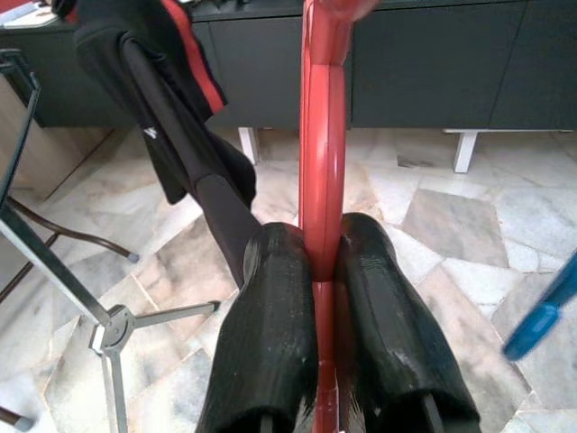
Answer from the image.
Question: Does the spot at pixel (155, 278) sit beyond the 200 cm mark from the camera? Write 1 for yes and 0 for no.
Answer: 0

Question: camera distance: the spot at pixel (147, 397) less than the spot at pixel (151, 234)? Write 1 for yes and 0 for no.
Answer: 1

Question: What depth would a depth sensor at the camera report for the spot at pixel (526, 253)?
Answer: 93.4 cm

